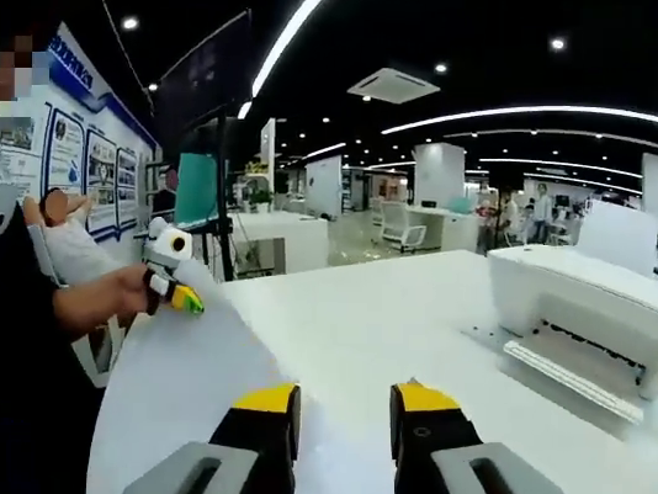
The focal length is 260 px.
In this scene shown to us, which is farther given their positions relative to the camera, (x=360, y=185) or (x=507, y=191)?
(x=360, y=185)

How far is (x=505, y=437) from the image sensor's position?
163 mm

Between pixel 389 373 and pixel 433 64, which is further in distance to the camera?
pixel 433 64

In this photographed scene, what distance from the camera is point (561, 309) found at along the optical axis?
10.59 inches

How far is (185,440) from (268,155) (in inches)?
144.96

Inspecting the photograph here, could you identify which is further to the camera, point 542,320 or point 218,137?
point 218,137

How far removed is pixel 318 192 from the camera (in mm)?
2893

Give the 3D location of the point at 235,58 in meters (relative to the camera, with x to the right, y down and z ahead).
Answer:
(-0.291, -0.581, 0.601)

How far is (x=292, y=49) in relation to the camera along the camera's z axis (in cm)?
243.5

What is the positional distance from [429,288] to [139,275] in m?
0.616

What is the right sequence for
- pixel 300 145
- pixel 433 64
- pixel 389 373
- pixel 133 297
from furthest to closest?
pixel 300 145, pixel 433 64, pixel 133 297, pixel 389 373

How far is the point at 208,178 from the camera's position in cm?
89.1

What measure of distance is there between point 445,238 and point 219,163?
324.1 centimetres

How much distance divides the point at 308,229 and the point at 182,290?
1.862 m

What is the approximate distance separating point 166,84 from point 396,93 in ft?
10.123

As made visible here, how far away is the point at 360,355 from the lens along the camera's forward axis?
1.137 ft

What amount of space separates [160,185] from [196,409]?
531.5cm

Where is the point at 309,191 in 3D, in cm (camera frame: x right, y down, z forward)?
(-23.4, -67.2, 309.2)

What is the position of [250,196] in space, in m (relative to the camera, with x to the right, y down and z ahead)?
(-1.005, -0.658, 3.196)

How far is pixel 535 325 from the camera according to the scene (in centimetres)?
32.3

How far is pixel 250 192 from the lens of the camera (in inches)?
130.18

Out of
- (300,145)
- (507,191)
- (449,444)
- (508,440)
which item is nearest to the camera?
(449,444)

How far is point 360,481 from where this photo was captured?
0.493ft
